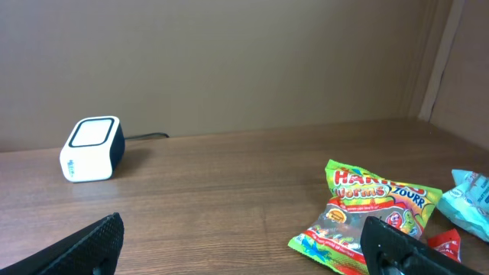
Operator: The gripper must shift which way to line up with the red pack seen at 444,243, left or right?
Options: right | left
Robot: right
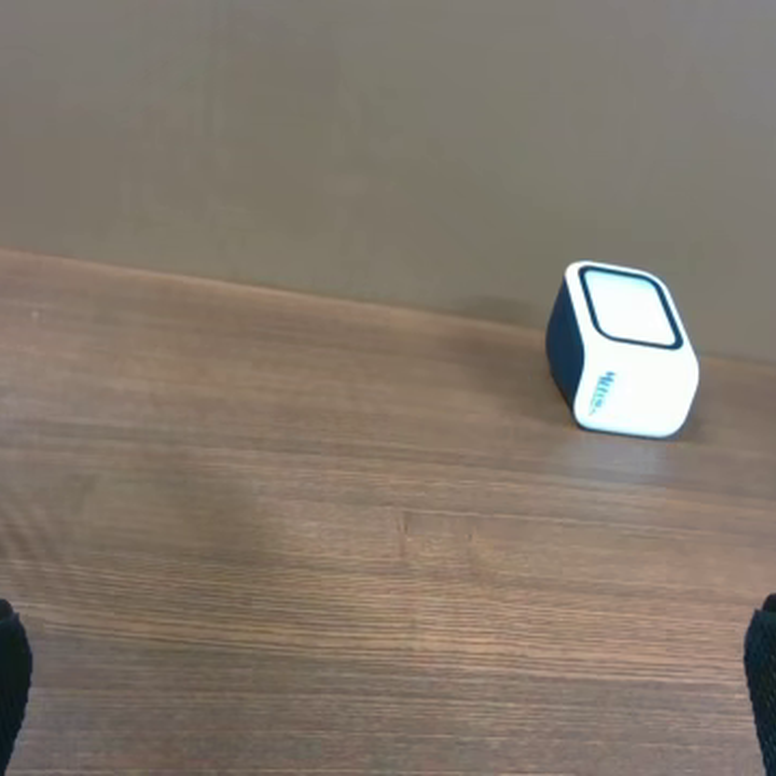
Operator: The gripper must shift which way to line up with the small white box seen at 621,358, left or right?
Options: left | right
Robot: right
